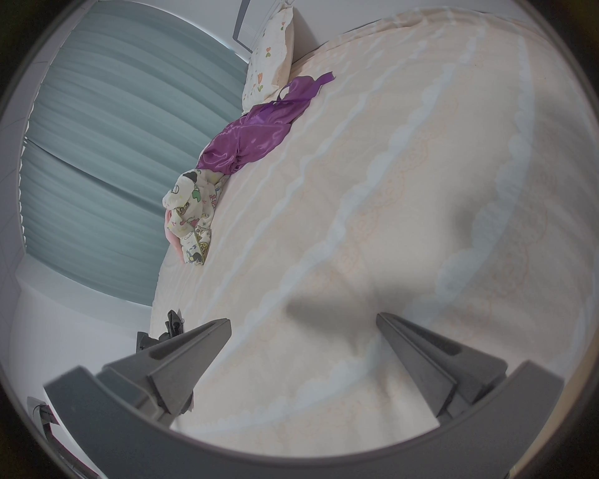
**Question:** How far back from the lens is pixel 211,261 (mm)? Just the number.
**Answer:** 261

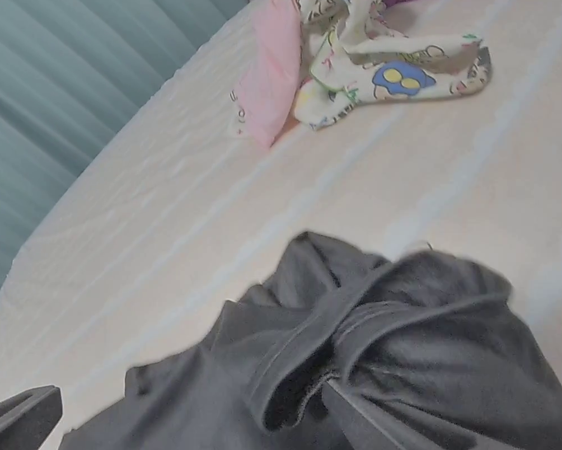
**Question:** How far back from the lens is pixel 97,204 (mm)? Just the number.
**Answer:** 570

